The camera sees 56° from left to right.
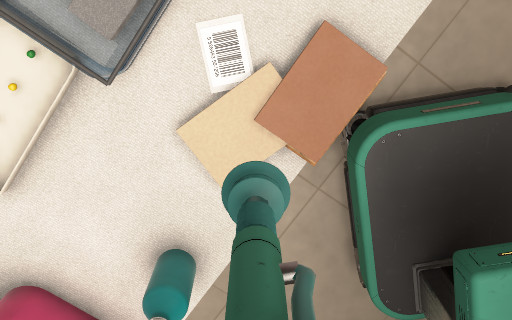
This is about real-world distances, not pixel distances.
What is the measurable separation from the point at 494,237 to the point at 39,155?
1056mm

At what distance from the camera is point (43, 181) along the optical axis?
2.169 feet

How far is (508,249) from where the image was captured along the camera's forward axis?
69.1 centimetres

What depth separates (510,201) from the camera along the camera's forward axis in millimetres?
1172

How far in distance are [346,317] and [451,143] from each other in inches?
28.46

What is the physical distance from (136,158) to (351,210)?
2.689 feet

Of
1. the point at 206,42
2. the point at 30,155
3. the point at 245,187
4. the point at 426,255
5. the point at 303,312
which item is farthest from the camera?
the point at 426,255

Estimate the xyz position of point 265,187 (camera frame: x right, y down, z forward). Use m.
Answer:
(0.004, 0.012, 0.214)

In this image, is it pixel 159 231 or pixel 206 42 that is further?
pixel 159 231

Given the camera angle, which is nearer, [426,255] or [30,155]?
[30,155]

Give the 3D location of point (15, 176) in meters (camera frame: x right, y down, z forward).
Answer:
(-0.322, 0.022, 0.649)

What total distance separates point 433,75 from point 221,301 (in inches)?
36.78

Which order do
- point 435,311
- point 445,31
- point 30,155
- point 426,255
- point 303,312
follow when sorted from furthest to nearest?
point 445,31
point 426,255
point 435,311
point 30,155
point 303,312

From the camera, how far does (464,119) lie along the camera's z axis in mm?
1111

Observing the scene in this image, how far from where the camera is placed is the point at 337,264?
1513 millimetres

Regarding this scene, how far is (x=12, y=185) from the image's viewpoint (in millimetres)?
662

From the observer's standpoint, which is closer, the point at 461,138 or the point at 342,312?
the point at 461,138

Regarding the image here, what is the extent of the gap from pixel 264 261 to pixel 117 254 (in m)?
0.588

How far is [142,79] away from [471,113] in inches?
31.56

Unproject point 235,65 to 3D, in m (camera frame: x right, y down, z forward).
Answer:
(-0.026, -0.119, 0.614)

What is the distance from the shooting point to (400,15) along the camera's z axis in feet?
1.970

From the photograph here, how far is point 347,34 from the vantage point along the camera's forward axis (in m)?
0.607

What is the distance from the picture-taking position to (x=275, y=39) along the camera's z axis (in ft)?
1.994
